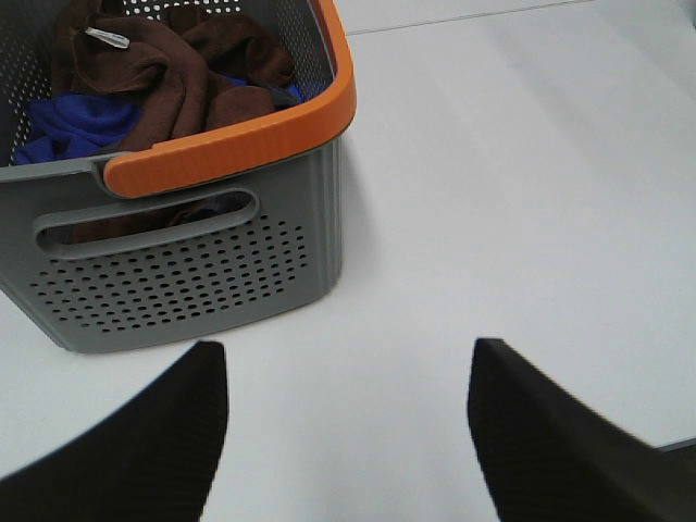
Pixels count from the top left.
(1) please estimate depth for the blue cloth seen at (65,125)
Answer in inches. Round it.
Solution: 18
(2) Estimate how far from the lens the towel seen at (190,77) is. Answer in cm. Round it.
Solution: 45
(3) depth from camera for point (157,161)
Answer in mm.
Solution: 265
